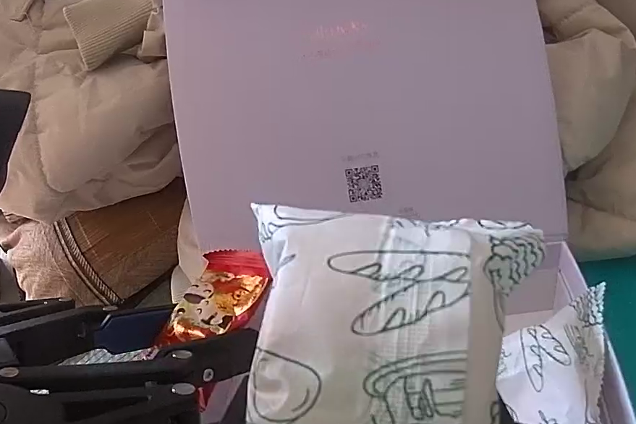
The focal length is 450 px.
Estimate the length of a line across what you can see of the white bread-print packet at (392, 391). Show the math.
True size ≈ 5.4 cm
Endpoints: (248, 382), (498, 399)
Apparent size = √((498 − 248)² + (399 − 382)²) = 251 px
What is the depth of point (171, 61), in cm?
23.5
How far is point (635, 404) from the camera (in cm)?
20.6
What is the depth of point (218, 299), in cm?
19.0
